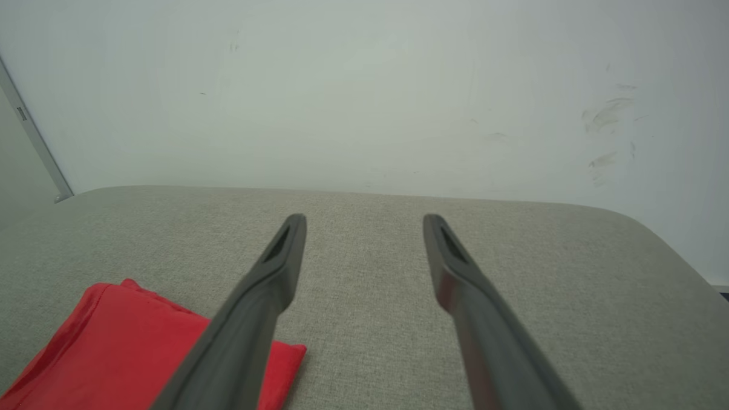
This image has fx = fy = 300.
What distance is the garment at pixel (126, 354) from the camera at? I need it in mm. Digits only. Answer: 243
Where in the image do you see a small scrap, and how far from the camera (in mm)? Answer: not visible
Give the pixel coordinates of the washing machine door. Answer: not in this picture
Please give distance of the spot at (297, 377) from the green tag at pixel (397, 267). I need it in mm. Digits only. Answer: no green tag in view
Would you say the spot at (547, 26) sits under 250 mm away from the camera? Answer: no
